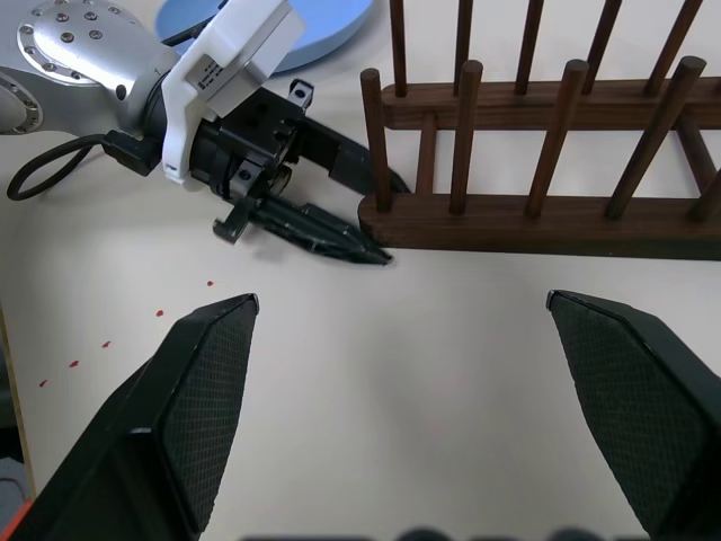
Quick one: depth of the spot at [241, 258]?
Roughly 24.6 centimeters

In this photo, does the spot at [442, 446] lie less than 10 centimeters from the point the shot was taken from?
No

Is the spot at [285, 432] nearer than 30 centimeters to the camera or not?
Yes

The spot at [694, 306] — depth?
Roughly 20.0 centimeters

